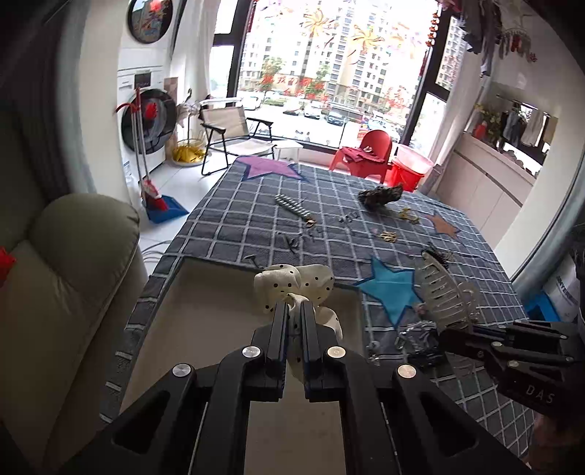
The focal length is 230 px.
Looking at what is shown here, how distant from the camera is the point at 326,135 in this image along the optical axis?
2.00 meters

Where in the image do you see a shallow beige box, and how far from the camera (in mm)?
(205, 314), 227 mm

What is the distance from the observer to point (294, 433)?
154 millimetres

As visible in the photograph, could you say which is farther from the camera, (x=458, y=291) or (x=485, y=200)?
(x=485, y=200)

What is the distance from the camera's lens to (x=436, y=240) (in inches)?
17.50

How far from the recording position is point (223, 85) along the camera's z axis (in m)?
1.58

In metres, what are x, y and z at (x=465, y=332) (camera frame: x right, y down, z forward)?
(0.123, 0.059, 0.121)

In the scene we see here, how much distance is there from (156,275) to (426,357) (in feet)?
1.19

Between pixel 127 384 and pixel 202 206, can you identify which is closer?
pixel 127 384

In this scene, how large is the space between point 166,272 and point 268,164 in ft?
1.34

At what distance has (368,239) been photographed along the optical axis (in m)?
0.39

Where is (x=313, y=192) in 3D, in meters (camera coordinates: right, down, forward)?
(0.042, -0.129, 0.489)

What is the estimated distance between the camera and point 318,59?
1.49 metres

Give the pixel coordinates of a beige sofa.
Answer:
[61,285]

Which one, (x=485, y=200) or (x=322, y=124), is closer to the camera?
(x=485, y=200)

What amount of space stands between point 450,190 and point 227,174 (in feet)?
7.06

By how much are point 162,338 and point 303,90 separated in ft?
7.21

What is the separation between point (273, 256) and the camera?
0.32 metres

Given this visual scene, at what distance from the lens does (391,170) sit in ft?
6.22
